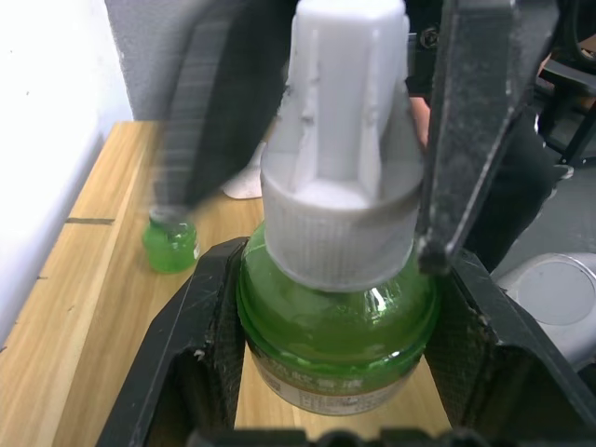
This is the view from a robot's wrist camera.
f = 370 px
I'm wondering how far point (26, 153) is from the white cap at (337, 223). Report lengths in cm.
About 35.3cm, straight-line.
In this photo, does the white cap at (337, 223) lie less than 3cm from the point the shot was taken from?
No.
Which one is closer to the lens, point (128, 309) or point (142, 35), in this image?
Point (128, 309) is the nearer one.
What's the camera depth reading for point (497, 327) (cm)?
It's 5.9cm away.
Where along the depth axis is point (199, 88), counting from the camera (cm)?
Point (199, 88) sits about 6.1cm away.
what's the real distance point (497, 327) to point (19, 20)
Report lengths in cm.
Best guess: 42.6cm.
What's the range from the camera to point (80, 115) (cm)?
Maybe 42.1cm.
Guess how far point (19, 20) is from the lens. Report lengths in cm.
Estimated at 31.7cm.
